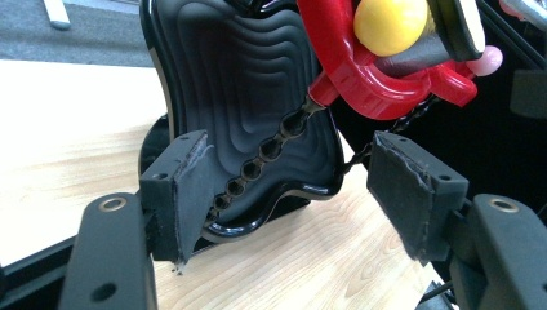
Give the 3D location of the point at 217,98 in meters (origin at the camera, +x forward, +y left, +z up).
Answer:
(0.317, 0.064, 0.064)

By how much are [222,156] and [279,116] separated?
109 millimetres

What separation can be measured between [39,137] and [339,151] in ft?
1.36

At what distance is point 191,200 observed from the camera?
0.285 ft

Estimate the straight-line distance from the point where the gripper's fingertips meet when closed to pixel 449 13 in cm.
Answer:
10.1

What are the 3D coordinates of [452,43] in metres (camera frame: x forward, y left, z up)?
(0.135, -0.087, 0.054)

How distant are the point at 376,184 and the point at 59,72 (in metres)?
0.47

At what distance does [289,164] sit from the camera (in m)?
0.39

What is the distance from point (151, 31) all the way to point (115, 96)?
205mm

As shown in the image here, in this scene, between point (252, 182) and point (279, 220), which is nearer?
point (252, 182)

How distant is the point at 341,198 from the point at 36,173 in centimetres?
50.1

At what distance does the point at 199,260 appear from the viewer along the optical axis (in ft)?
1.19

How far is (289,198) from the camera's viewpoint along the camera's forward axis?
0.49 m

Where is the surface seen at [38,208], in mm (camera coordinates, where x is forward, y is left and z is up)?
(300, 254, -58)

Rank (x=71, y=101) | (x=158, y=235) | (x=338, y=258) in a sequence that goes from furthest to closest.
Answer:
(x=338, y=258) > (x=71, y=101) > (x=158, y=235)

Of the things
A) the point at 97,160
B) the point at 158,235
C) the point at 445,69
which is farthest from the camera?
the point at 97,160

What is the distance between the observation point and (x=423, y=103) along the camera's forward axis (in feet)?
1.13

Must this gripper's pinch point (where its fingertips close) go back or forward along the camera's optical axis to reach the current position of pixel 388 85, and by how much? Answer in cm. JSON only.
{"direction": "forward", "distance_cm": 3.8}

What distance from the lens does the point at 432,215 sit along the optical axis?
0.07 meters

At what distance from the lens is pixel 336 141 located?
1.520ft

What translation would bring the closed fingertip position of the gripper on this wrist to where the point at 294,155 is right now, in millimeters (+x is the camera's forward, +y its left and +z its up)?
(291, -21, 1)

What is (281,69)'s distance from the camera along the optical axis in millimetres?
394

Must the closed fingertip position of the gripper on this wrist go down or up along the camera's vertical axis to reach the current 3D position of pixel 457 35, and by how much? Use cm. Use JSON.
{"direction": "up", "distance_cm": 5.9}

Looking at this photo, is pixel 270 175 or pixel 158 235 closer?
pixel 158 235

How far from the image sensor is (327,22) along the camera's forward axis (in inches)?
5.22

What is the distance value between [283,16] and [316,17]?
0.30 metres

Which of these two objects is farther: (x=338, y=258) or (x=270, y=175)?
(x=338, y=258)
